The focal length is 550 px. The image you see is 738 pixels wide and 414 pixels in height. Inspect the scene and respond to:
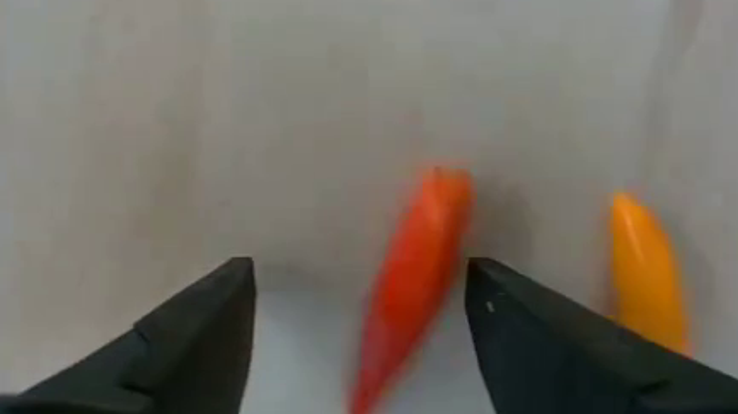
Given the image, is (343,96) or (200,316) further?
(343,96)

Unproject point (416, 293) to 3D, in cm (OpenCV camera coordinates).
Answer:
(0.9, 1.8, 11.4)

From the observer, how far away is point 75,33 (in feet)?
0.32

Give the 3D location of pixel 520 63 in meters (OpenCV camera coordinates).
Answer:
(0.030, -0.028, 0.112)

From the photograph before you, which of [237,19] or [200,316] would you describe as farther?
[237,19]

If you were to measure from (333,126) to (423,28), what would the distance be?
2.6 centimetres

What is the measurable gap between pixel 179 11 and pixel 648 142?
0.10 metres

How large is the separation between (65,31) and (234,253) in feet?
0.18

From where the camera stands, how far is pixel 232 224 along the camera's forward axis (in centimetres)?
11.2

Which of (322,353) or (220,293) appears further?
(322,353)

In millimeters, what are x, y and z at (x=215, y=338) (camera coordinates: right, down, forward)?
(-21, 18, 75)

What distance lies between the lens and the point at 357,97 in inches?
4.29

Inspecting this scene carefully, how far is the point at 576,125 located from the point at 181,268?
0.284 ft

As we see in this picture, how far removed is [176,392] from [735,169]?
121mm

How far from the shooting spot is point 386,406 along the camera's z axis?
127mm

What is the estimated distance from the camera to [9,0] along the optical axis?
0.10 meters

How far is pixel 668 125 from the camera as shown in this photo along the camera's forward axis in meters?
0.12

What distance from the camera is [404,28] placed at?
0.11 meters

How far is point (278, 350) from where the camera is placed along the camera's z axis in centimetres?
12.0

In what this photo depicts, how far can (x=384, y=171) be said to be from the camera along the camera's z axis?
0.11m

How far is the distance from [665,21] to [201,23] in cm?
9.1
